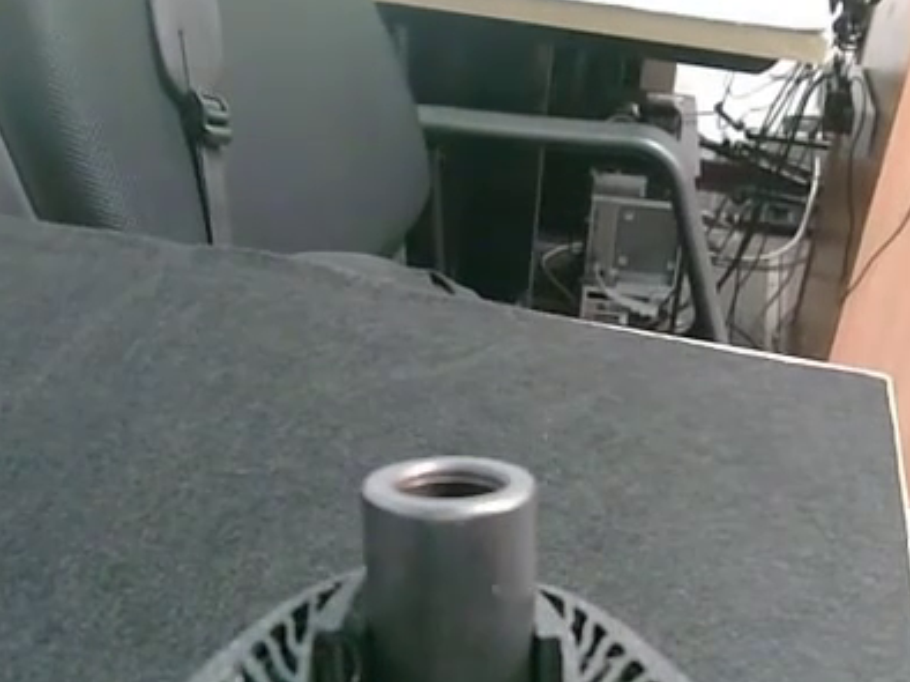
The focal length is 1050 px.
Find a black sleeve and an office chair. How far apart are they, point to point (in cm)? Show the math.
Black sleeve: pixel (446, 567), depth ≈ 11.1 cm
Office chair: pixel (317, 79), depth ≈ 66.7 cm
Gap in the image plane ≈ 25.3 cm
Depth gap = 66.7 − 11.1 = 55.6 cm
Straight-line distance = √(gap in the image plane² + depth gap²) = √(25.3² + 55.6²) = 61.1 cm
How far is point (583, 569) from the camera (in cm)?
29.7
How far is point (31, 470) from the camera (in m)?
0.31
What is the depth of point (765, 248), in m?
1.33
